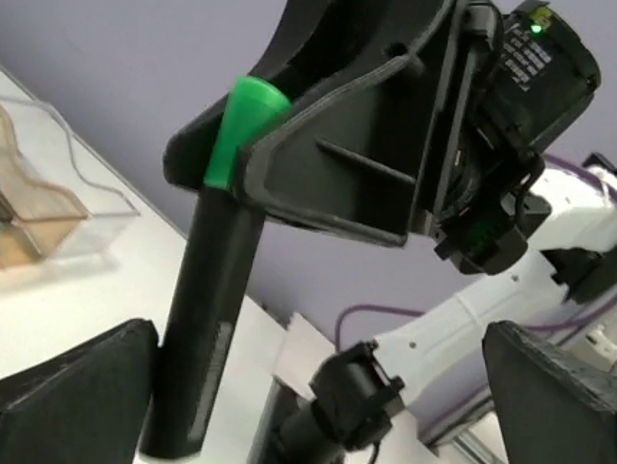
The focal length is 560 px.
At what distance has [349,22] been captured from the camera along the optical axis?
0.217 metres

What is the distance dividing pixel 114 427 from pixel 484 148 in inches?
9.27

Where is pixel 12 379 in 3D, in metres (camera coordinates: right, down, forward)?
(-0.054, 0.027, 0.104)

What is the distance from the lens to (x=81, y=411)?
10.9 centimetres

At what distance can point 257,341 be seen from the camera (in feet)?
2.356

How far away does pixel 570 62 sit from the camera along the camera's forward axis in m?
0.260

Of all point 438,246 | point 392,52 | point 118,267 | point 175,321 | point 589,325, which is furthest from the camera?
point 589,325

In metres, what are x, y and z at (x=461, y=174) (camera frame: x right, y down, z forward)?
(0.075, -0.028, 0.274)

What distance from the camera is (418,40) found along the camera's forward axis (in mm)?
190

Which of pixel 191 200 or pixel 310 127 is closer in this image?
pixel 310 127

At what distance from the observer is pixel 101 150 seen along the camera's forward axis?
0.820 meters

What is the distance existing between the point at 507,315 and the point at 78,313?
39.7 cm

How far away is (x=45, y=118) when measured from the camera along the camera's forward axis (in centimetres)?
72.5

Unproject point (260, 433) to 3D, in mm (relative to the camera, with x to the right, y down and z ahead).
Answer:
(-50, 209, 576)

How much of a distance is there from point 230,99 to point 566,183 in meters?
0.332

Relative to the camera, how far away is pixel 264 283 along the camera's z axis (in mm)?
851

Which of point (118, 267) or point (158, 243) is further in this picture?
point (158, 243)

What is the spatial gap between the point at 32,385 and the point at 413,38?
15.3cm

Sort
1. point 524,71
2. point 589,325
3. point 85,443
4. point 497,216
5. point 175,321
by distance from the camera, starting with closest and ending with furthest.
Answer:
point 85,443
point 175,321
point 524,71
point 497,216
point 589,325

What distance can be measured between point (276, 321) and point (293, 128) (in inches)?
26.97

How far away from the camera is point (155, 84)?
2.576 feet

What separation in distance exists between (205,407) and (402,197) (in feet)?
0.321

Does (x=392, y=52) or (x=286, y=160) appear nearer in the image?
(x=286, y=160)
